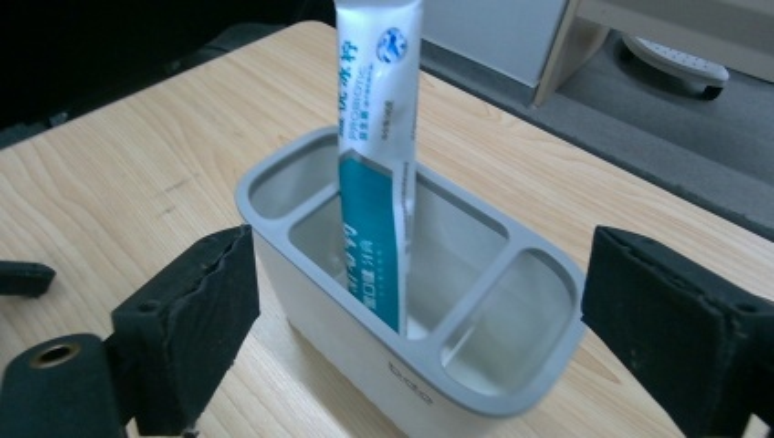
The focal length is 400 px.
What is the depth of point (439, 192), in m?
0.18
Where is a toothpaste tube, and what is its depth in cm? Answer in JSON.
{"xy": [376, 22], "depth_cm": 14.4}
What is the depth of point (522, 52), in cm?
132.9
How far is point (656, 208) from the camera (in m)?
0.33
